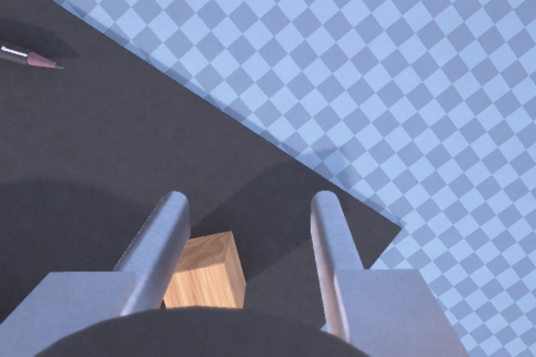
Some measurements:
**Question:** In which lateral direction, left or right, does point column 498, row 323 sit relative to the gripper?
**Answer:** Right

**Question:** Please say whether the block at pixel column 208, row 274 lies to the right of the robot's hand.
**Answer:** No

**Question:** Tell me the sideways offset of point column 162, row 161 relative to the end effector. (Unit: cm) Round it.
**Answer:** Left by 6 centimeters

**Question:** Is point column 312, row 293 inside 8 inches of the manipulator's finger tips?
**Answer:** Yes

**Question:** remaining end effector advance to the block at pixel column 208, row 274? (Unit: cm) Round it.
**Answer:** ~5 centimeters

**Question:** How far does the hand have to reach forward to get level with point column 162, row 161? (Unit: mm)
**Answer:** ~93 millimeters

